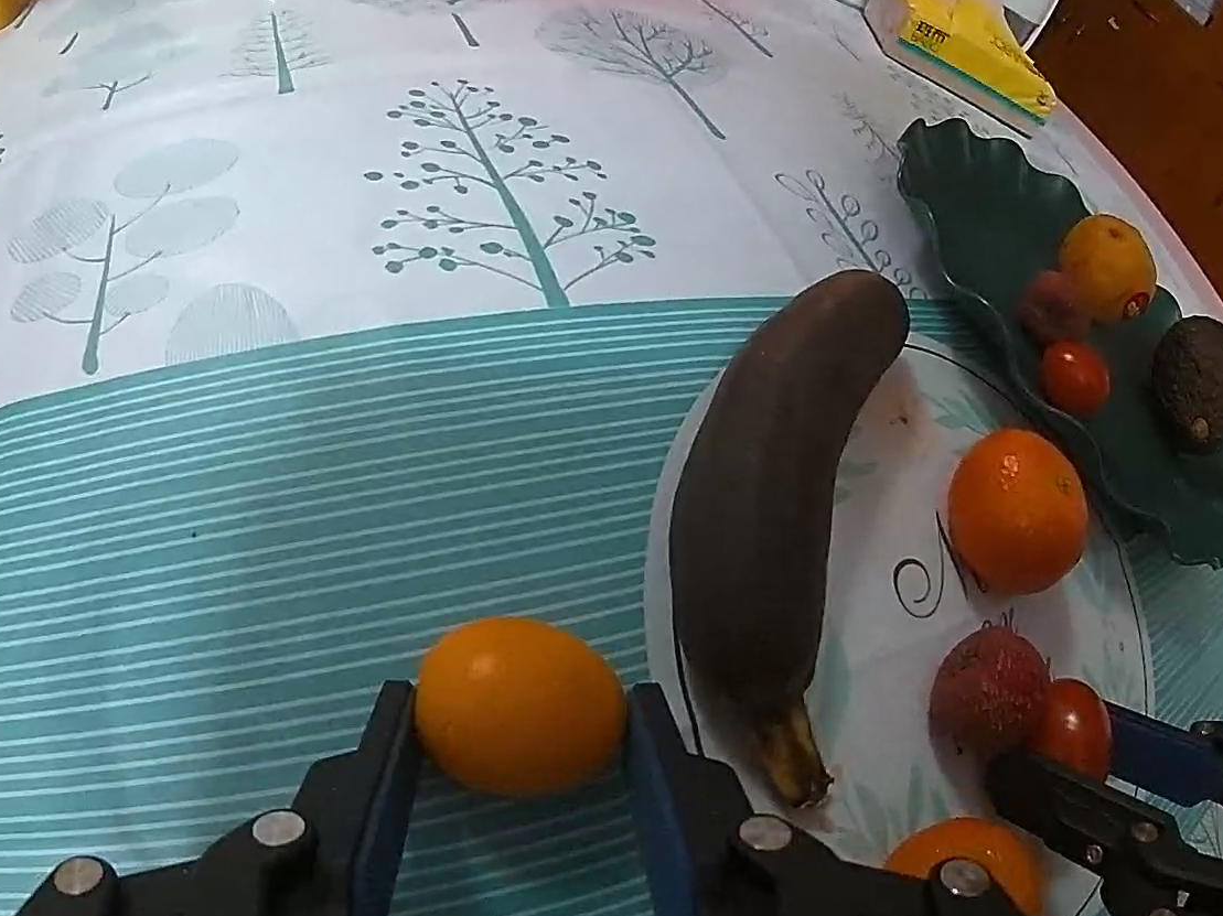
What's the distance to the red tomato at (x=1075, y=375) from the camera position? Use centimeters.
Around 18 centimeters
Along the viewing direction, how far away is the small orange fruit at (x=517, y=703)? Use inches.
Around 4 inches
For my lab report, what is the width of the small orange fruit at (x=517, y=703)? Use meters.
Around 0.03 meters
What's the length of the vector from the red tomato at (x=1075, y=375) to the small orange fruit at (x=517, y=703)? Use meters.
Around 0.23 meters
